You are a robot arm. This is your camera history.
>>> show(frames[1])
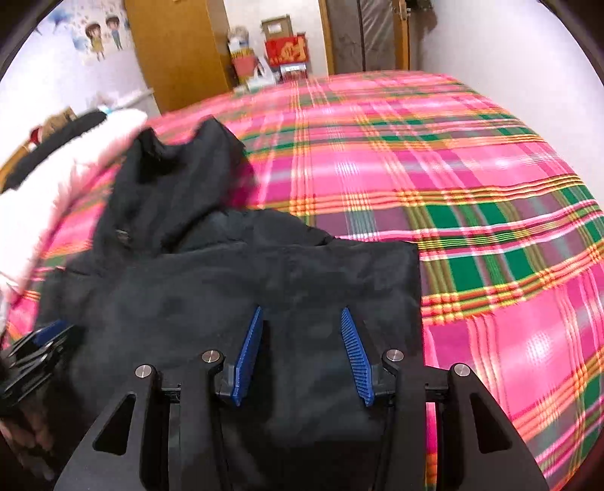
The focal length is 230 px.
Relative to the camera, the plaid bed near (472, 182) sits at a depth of 9.5 inches.
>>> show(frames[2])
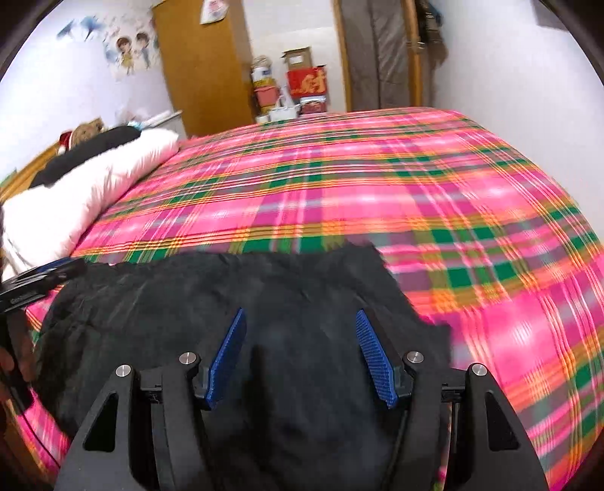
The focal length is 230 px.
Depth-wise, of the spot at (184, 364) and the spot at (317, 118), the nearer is the spot at (184, 364).
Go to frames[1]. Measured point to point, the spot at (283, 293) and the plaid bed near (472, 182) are 11.3 inches apart.
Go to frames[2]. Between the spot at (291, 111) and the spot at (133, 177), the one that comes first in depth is the spot at (133, 177).
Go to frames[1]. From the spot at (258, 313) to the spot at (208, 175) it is 6.6 inches.
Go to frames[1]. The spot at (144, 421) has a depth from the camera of 1.6 inches.
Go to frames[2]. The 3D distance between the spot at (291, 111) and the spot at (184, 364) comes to 94.4 inches.
